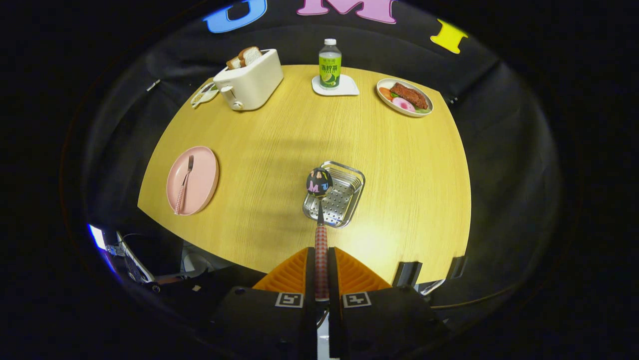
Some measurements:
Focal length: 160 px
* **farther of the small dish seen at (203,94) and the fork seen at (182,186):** small dish
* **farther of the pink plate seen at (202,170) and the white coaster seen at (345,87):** white coaster
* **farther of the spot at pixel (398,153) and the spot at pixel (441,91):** spot at pixel (441,91)
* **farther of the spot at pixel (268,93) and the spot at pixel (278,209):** spot at pixel (268,93)
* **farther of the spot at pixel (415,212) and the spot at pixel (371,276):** spot at pixel (415,212)
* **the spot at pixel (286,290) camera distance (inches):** 3.0
